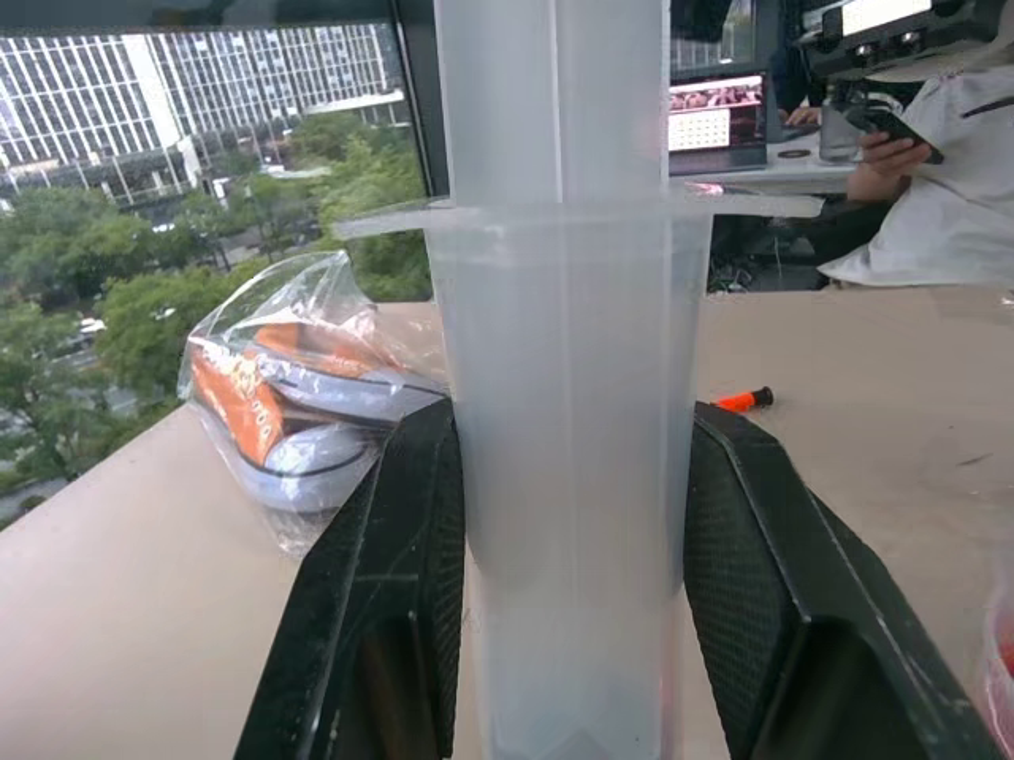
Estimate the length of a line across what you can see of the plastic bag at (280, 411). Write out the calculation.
Actual size ≈ 13.8 cm
Edge pixels: (225, 462), (381, 320)
Size in pixels = √((381 − 225)² + (462 − 320)²) = 211 px
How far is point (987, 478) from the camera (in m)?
0.351
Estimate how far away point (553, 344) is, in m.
0.076
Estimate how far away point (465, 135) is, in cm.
7.7
